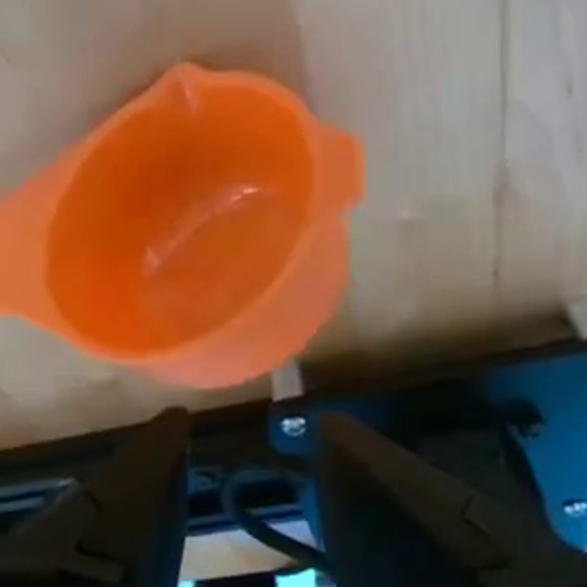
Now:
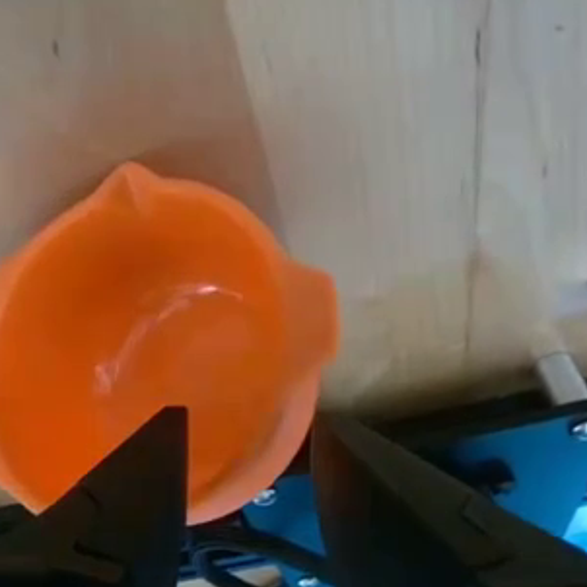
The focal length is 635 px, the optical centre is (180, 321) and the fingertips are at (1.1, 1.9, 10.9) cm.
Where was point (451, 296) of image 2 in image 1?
[481, 225]
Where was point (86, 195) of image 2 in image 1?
[144, 90]
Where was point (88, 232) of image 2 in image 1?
[143, 124]
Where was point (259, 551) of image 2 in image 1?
[293, 499]
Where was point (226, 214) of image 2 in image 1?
[269, 99]
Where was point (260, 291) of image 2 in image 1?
[296, 179]
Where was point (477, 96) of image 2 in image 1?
out of view
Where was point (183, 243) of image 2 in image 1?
[229, 137]
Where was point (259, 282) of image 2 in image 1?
[296, 169]
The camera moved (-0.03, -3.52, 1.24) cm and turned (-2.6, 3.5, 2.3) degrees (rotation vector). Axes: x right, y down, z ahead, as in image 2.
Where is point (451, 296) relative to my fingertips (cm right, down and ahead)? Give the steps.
Same point in image 1: (481, 225)
Lens distortion: small
With the camera's turn undone = (481, 225) rotated by (2.6, -3.5, -2.3) degrees = (432, 187)
Disparity in y = 187 - 296 = -109 px
Pixels from centre = 187 - 321 = -134 px
Depth = (focal length · move down - pixels from centre · move ahead) / disparity = (635 · (-3.52) - (-134) · 1.24) / (-109) = (-2235.2 - (-166.16)) / (-109) = -2069.04 / (-109) = 19.0 cm
Right of the camera = (x - centre x) · depth / focal length = (451 - 180) · 19.0 / 635 = 8.1 cm
Down from the camera = (y - centre y) · depth / focal length = (296 - 321) · 19.0 / 635 = -0.7 cm
Offset = (right, down, depth) - fingertips = (8.1, -0.7, 19.0) - (1.1, 1.9, 10.9) = (7.0, -2.6, 8.1) cm
Is that point where the fingertips would close? no
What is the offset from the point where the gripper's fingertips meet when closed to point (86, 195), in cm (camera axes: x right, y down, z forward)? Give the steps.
Same point in image 1: (144, 90)
Lens distortion: small
With the camera's turn undone = (144, 90) rotated by (2.6, -3.5, -2.3) degrees = (94, 58)
Disparity in y = 58 - 195 = -137 px
Pixels from centre = 58 - 321 = -263 px
Depth = (focal length · move down - pixels from centre · move ahead) / disparity = (635 · (-3.52) - (-263) · 1.24) / (-137) = (-2235.2 - (-326.12)) / (-137) = -1909.08 / (-137) = 13.9 cm
Right of the camera = (x - centre x) · depth / focal length = (86 - 180) · 13.9 / 635 = -2.1 cm
Down from the camera = (y - centre y) · depth / focal length = (195 - 321) · 13.9 / 635 = -2.8 cm
Offset = (right, down, depth) - fingertips = (-2.1, -2.8, 13.9) - (1.1, 1.9, 10.9) = (-3.2, -4.7, 3.0) cm
Is that point where the fingertips would close? no
